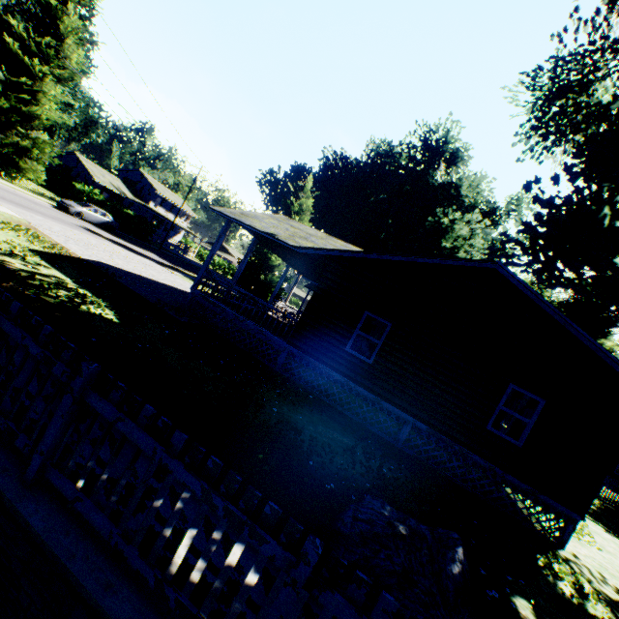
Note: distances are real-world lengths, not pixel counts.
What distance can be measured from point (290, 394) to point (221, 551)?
7.35 m

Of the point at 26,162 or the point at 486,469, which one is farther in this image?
the point at 26,162

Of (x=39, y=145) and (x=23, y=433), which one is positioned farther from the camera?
(x=39, y=145)

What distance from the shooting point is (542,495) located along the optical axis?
8.94 metres

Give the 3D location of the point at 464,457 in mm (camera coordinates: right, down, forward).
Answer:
(4898, 4684, 9766)

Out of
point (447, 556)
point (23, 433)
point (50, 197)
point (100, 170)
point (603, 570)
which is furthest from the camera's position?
point (100, 170)

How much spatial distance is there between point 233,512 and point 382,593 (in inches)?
45.5

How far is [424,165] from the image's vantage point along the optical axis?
169ft

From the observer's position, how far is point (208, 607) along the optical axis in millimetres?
3701

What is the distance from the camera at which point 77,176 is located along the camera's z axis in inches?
1800

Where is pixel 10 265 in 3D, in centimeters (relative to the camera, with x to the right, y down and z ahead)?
(-797, -117, 824)

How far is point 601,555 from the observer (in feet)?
33.3

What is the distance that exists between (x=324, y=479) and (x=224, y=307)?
8546mm

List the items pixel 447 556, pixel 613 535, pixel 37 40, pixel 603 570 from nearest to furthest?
pixel 447 556
pixel 603 570
pixel 613 535
pixel 37 40

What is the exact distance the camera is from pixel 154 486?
2617mm

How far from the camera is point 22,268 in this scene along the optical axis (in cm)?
851

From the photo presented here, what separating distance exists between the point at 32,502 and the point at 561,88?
20.9 m

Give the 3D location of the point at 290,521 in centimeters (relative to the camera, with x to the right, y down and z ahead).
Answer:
(-14, 156, 227)

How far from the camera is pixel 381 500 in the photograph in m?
5.72

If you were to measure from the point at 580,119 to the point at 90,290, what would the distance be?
822 inches

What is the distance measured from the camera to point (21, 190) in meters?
25.6

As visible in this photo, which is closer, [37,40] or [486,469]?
[486,469]

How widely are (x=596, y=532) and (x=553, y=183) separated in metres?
14.9
